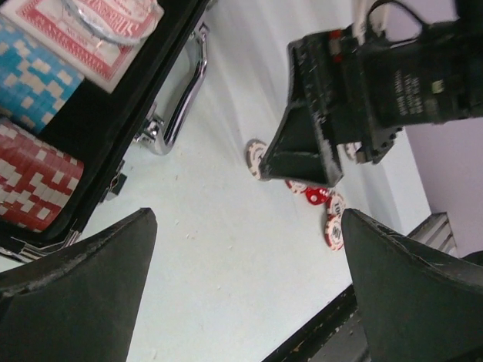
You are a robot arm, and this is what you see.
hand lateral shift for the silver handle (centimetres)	5.8 left
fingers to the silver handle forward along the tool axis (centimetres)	7.4
